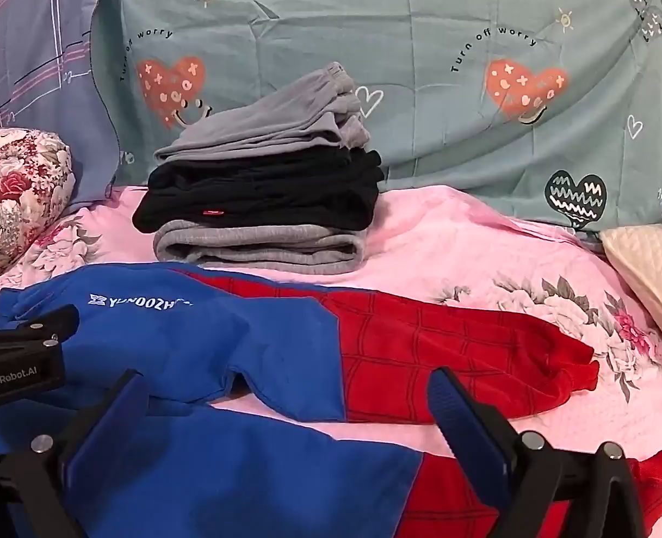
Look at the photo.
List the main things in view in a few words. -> blue-and-red garment, stack of folded clothes, floral bedding, heart-patterned fabric, robot grippers
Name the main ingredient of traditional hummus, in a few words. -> chickpeas
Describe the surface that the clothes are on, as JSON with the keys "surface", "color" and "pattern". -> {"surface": "fabric sheet, likely on a bed", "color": "pink", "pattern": "floral"}
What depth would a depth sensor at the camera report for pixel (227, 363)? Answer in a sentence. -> From the viewpoint of this photo, pixel (227, 363) is 0.207 m away.
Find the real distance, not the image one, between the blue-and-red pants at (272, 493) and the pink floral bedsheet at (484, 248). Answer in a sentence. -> Measured in 3D, the distance from the blue-and-red pants at (272, 493) to the pink floral bedsheet at (484, 248) is 0.394 m.
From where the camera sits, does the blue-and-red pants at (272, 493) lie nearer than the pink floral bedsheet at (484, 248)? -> Yes
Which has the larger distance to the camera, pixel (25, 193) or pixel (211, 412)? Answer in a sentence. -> Comparing pixel (25, 193) with pixel (211, 412), the object at greater depth is pixel (25, 193).
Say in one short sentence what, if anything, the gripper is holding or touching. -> The gripper's jaws are open and don't appear to be holding anything.
